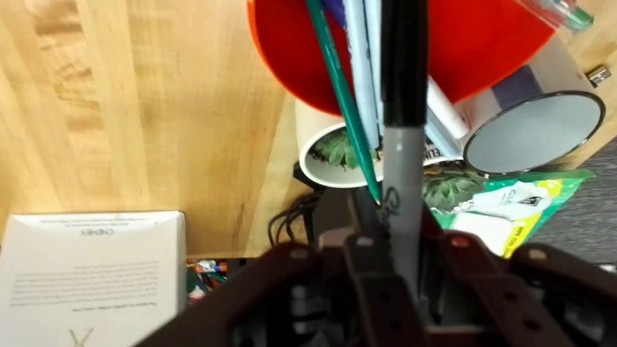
1. Please identify which of the spot at pixel (x=602, y=32) and the spot at pixel (x=577, y=237) is nearest the camera. Tell me briefly.
Closer: the spot at pixel (x=602, y=32)
2. Please identify which of the spot at pixel (x=553, y=63) and the spot at pixel (x=280, y=103) is nearest the camera. Tell me briefly.
Closer: the spot at pixel (x=553, y=63)
3. Please identify which of the spot at pixel (x=47, y=166) and the spot at pixel (x=181, y=262) is nearest the camera. Tell me briefly.
Closer: the spot at pixel (x=47, y=166)
4. Quick one: depth of the spot at pixel (x=267, y=223) (mm)? Answer in a sentence.
I'd estimate 502 millimetres.
5. Measure the straight-line distance from the spot at pixel (x=267, y=223) to the spot at pixel (x=181, y=262). Report lengths in mm. Answer in a sentence.
The distance is about 103 millimetres.
